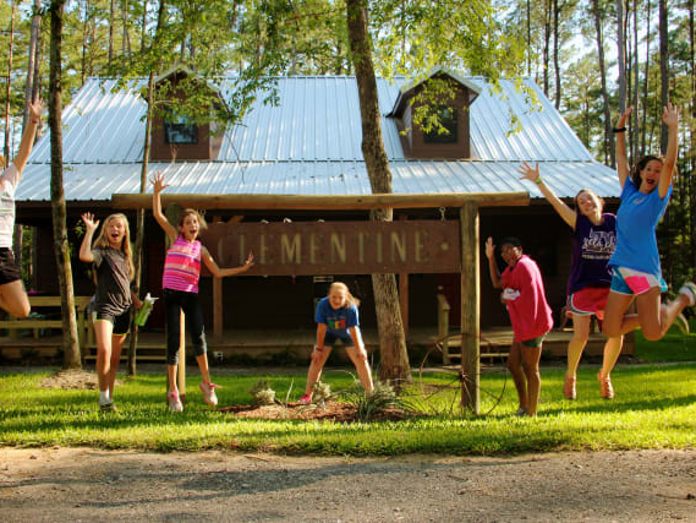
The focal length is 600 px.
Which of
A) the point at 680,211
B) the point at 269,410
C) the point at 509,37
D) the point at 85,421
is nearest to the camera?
the point at 85,421

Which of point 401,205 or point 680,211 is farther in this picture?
point 680,211

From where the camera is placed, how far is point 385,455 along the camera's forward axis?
4210 mm

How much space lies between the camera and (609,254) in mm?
5620

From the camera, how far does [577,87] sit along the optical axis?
116 feet

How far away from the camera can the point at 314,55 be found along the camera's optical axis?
883cm

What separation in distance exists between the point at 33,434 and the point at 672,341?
47.1 feet

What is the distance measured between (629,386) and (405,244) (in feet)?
14.4

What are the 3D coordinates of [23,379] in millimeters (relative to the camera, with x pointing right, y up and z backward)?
(-4566, -1654, -8381)

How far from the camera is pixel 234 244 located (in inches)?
221

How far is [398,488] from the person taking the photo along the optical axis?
11.6 ft

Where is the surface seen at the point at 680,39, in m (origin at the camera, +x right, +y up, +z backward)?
(16.37, 10.90, -29.98)

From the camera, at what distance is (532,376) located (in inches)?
215

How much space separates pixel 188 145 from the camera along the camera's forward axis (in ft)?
50.2

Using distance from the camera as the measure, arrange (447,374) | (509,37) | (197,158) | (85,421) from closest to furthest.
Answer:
(85,421)
(509,37)
(447,374)
(197,158)

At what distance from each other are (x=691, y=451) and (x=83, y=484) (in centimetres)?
403

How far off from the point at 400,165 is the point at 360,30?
7.31 meters

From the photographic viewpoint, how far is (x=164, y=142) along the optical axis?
50.2ft

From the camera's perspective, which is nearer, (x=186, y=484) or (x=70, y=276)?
(x=186, y=484)

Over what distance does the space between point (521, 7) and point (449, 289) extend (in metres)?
21.8

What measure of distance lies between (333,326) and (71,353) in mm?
4615

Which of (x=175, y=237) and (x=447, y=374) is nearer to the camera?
(x=175, y=237)

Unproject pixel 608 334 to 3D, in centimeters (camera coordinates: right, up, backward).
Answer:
(221, -62, -516)
